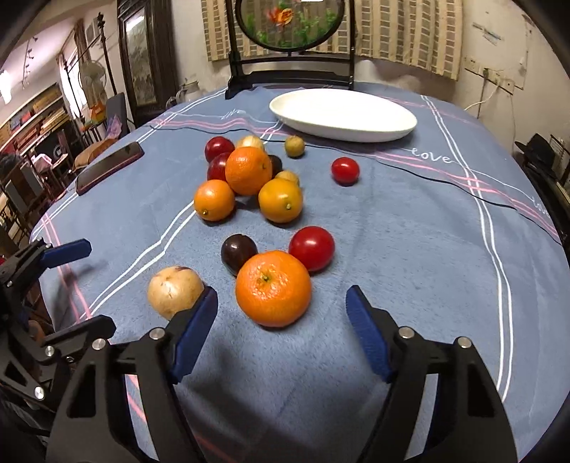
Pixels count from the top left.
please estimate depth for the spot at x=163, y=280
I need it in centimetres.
12.4 cm.
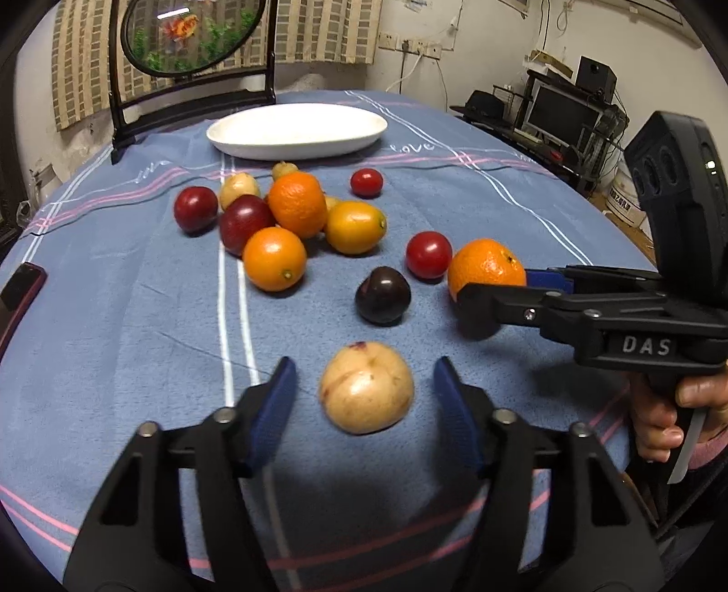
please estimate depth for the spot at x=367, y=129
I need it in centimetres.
37.2 cm.
